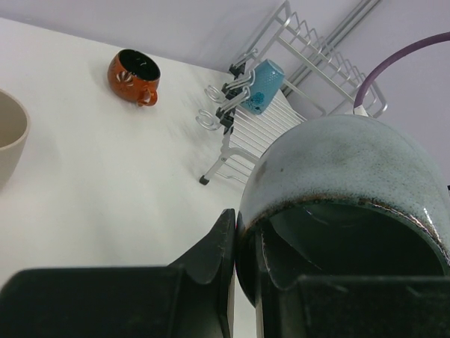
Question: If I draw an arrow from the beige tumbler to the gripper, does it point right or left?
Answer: Right.

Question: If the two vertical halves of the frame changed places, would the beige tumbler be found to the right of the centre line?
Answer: Yes.

